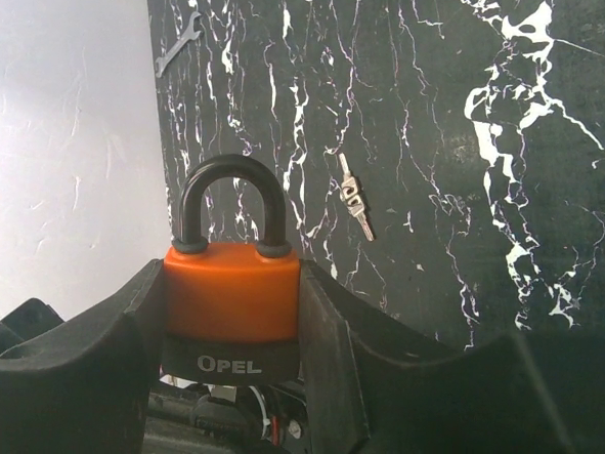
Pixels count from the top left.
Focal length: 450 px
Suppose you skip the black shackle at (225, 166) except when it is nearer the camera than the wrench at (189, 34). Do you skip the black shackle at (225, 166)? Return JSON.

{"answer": "no"}

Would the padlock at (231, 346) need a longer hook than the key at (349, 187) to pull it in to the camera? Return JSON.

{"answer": "no"}

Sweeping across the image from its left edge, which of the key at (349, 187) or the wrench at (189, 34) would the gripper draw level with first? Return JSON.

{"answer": "the wrench"}

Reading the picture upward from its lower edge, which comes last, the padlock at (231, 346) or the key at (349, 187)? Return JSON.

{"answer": "the key"}

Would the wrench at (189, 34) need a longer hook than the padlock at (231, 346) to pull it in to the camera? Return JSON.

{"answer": "yes"}

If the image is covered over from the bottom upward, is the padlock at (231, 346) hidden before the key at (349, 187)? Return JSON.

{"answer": "yes"}

